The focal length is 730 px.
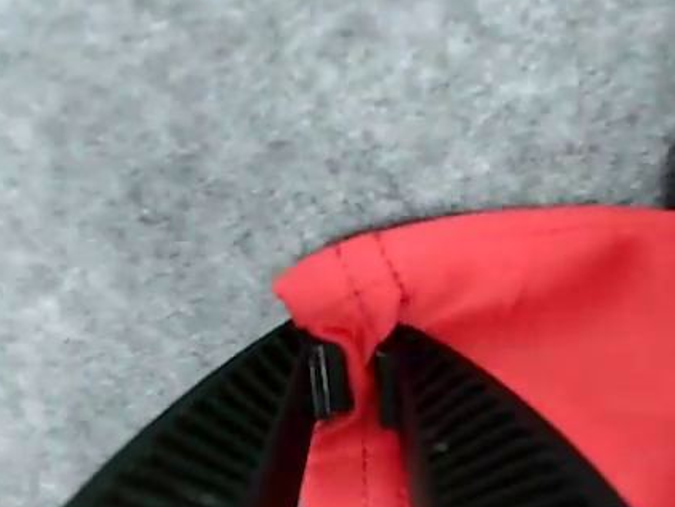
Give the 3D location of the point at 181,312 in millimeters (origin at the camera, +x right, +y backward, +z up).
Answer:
(-24, -117, -9)

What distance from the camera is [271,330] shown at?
0.116 meters

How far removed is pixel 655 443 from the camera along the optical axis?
0.405 feet

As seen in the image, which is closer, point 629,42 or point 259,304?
point 629,42

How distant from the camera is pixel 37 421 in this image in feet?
0.432

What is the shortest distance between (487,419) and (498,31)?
52 mm

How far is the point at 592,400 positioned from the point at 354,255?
0.156 ft

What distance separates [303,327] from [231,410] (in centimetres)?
1.8

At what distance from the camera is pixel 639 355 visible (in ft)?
0.374

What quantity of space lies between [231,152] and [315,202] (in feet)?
0.046

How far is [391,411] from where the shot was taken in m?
0.116

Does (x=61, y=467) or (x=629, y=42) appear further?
(x=61, y=467)

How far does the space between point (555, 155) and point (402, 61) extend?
0.084 feet

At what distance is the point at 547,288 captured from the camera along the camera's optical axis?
0.360 ft

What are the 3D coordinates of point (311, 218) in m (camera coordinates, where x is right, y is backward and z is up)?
(-0.004, -0.106, 0.005)

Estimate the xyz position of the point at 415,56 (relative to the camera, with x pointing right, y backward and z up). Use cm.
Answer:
(1.0, -9.2, 2.5)

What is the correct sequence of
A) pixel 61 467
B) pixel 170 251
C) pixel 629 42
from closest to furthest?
pixel 629 42 → pixel 170 251 → pixel 61 467

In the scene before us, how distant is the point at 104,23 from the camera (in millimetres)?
91

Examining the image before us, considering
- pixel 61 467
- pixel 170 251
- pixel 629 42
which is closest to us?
pixel 629 42

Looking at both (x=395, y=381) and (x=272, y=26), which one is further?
(x=395, y=381)

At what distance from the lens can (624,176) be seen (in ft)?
0.329

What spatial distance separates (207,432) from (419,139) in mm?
48

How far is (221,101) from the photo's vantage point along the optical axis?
3.81 inches
